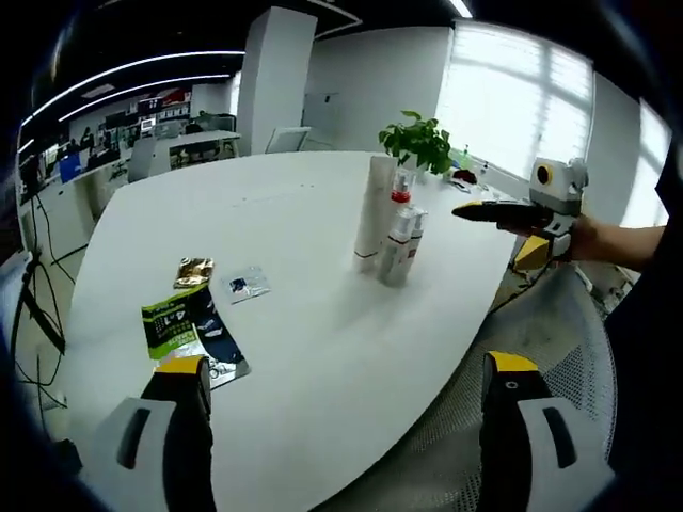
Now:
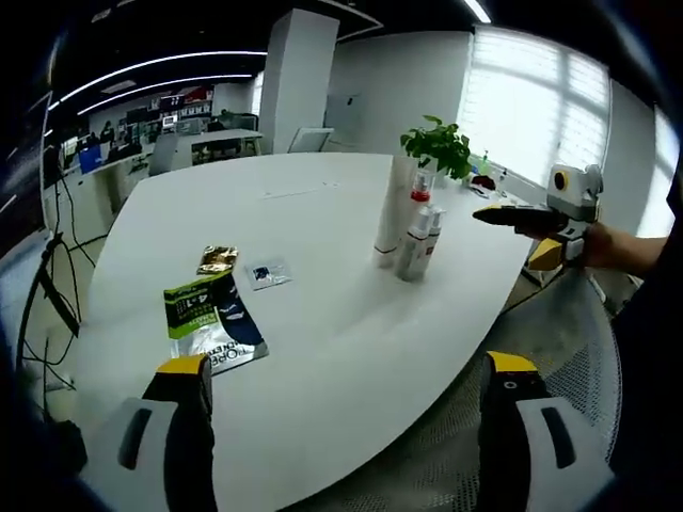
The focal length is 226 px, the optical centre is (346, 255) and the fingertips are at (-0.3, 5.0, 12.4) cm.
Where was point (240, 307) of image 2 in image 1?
[218, 323]
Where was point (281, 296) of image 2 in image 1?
[259, 308]
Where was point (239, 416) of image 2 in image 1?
[229, 433]
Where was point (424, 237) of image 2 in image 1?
[405, 240]
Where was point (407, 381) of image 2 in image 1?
[394, 391]
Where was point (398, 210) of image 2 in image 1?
[378, 212]
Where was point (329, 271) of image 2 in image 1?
[308, 279]
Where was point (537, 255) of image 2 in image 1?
[523, 254]
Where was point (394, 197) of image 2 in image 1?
[373, 199]
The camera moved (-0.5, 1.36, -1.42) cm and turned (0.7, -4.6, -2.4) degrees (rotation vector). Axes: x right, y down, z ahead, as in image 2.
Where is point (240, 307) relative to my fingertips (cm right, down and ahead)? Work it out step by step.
In image 1: (218, 323)
Lens distortion: too large to triangulate
Estimated depth ≈ 27.0 cm
Right of the camera ≈ -14.0 cm
Down from the camera ≈ 6.9 cm
Offset = (right, down, depth) − fingertips = (-14.0, 6.9, 27.0) − (-0.3, 5.0, 12.4) = (-13.7, 1.9, 14.6) cm
Between the fingers? no
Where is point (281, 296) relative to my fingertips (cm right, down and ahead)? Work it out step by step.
In image 1: (259, 308)
Lens distortion: too large to triangulate
Estimated depth ≈ 30.6 cm
Right of the camera ≈ -9.2 cm
Down from the camera ≈ 5.7 cm
Offset = (right, down, depth) − fingertips = (-9.2, 5.7, 30.6) − (-0.3, 5.0, 12.4) = (-8.9, 0.7, 18.2) cm
Between the fingers? no
